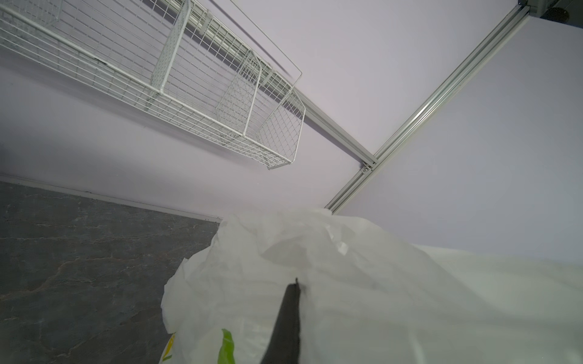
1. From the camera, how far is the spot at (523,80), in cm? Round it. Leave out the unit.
55
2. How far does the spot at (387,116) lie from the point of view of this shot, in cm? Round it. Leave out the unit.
64
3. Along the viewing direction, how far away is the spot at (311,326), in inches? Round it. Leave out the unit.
3
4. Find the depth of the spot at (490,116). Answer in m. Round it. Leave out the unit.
0.57
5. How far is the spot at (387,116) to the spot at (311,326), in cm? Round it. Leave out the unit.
67
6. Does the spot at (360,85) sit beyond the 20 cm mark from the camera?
Yes.
